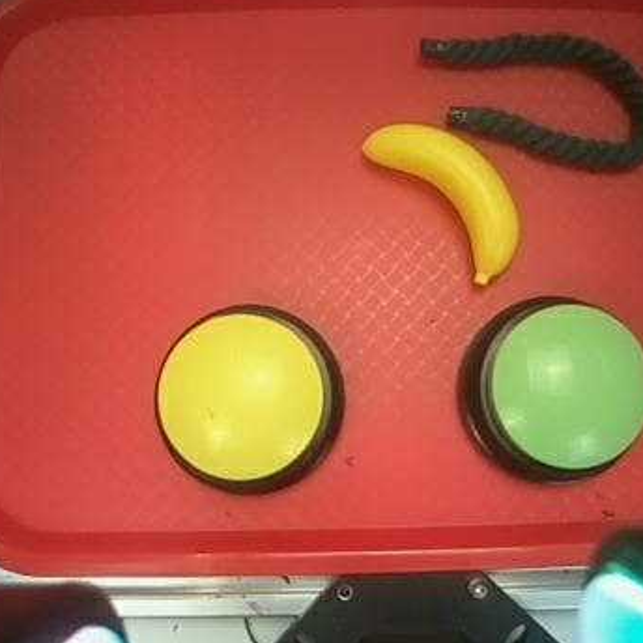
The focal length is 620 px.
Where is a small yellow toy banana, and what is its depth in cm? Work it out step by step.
Position in the image: (419, 150)
Edges: (397, 124), (512, 257)
Apparent span = √((512 - 397)² + (257 - 124)²) = 176 px
Physical span ≈ 8.2 cm
Distance = focal length · physical span / apparent span = 620 · 8.2 / 176 = 28.9 cm
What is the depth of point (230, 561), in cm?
27.8
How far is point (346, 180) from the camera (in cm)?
30.2
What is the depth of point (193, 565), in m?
0.277
